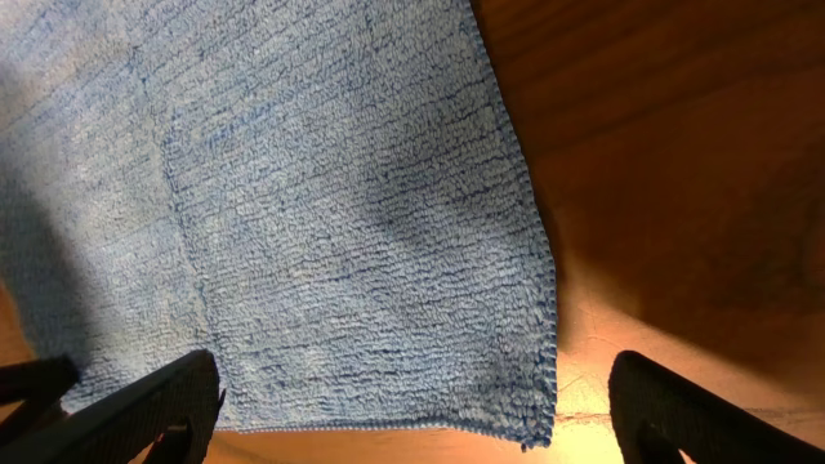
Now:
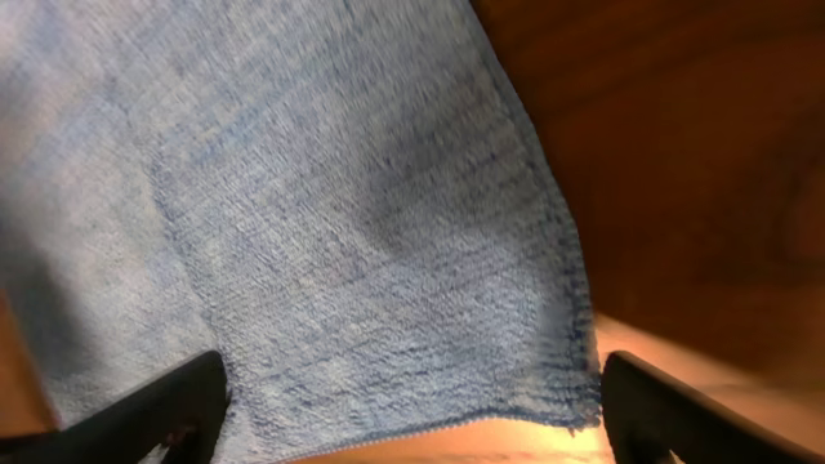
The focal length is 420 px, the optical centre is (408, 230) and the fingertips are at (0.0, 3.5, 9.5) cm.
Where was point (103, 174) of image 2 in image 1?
[114, 135]
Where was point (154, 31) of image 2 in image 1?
[179, 9]
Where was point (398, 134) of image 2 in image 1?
[399, 152]
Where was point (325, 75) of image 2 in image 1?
[338, 83]
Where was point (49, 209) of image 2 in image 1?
[57, 158]
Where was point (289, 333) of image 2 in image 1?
[273, 316]
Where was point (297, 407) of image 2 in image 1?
[271, 385]
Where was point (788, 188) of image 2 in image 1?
[806, 214]
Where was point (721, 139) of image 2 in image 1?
[733, 167]
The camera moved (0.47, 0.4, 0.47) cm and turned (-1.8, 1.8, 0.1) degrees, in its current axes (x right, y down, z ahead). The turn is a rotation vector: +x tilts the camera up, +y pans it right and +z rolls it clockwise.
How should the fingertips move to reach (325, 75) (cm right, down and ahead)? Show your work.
In image 1: (338, 83)
Lens distortion: small
With the camera's turn undone = (338, 83) rotated by (1.8, -1.8, -0.1) degrees = (323, 67)
Shift in y = 67 - 75 = -8 px, too small to triangulate
Estimated depth: about 13.2 cm
Right of the camera = (x - centre x) * depth / focal length = (325 - 408) * 13.2 / 420 = -2.6 cm
Down from the camera = (y - centre y) * depth / focal length = (75 - 230) * 13.2 / 420 = -4.9 cm
From the fingertips = (right, down, depth) - fingertips = (-2.6, -4.9, 13.2) - (0.0, 3.5, 9.5) = (-2.6, -8.4, 3.7) cm
Between the fingers? no
